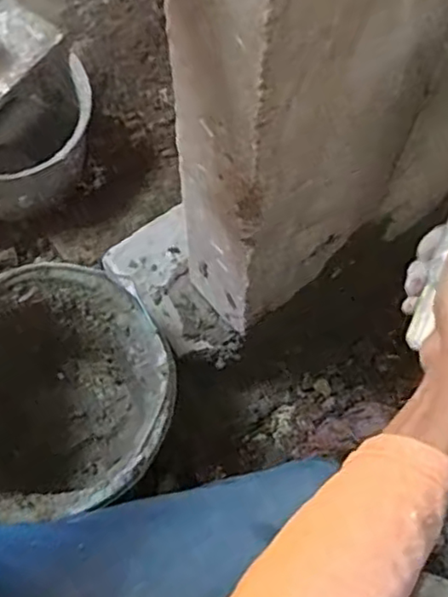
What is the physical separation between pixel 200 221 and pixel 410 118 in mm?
213

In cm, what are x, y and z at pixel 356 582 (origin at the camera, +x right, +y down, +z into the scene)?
(7.5, 16.2, 35.3)

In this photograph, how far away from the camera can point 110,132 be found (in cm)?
104.3

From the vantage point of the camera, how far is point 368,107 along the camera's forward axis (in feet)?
1.722

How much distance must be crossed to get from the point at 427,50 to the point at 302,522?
1.213ft

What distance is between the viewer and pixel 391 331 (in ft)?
2.706

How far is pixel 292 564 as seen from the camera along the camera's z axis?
14.80 inches

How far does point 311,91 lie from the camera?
0.437m

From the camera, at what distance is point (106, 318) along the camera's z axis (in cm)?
73.3

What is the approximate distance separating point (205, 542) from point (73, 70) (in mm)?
653

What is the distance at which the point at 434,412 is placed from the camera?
0.390 m

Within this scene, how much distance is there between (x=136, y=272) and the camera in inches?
31.85

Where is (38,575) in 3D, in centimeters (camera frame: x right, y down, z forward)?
(-14.3, 21.5, 48.3)

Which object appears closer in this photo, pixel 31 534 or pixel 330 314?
pixel 31 534

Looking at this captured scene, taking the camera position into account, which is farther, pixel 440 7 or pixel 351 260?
pixel 351 260

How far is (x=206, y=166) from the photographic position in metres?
0.532

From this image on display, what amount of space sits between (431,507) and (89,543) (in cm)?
27.7

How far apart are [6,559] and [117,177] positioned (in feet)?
2.127

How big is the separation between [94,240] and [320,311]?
0.330 metres

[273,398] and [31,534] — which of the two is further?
[273,398]

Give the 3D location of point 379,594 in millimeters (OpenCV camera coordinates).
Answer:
(88, 168, 352)
